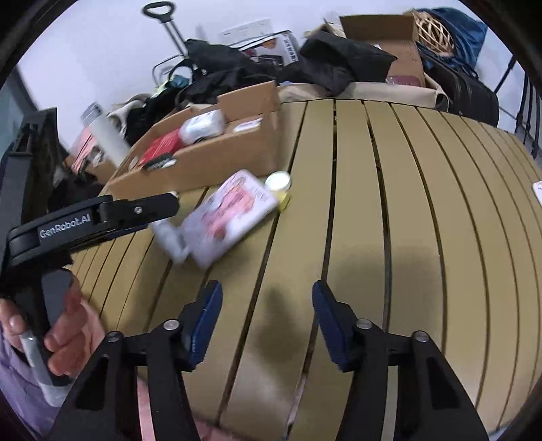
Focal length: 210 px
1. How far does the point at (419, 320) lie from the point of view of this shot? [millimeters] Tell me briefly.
126 millimetres from the camera.
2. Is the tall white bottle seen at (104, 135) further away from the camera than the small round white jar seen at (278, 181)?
yes
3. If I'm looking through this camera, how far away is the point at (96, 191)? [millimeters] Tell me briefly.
Depth: 672 millimetres.
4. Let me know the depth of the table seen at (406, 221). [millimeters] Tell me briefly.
Approximately 178 millimetres.
